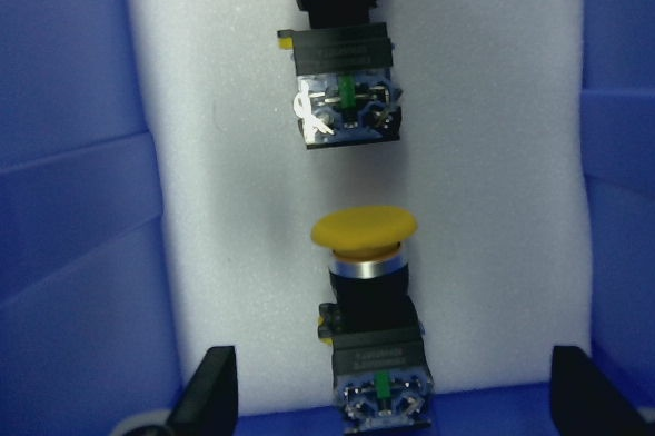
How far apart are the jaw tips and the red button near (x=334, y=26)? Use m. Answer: 0.107 m.
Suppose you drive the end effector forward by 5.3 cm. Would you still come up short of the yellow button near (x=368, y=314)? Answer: Nope.
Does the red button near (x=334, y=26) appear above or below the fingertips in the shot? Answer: Above.
